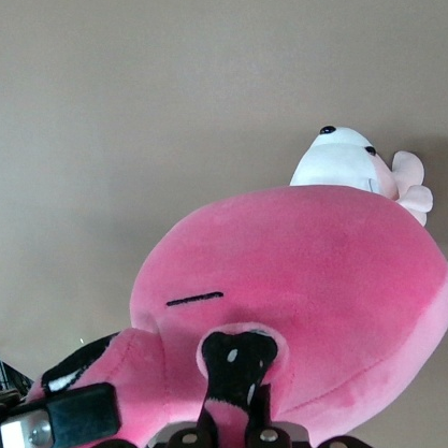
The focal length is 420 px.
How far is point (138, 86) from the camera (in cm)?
66.2
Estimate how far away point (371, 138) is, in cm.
48.9
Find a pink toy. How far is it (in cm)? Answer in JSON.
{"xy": [330, 271], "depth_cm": 18.4}
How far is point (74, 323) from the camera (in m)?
1.023
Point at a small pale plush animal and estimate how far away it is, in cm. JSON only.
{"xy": [342, 158], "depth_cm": 36.1}
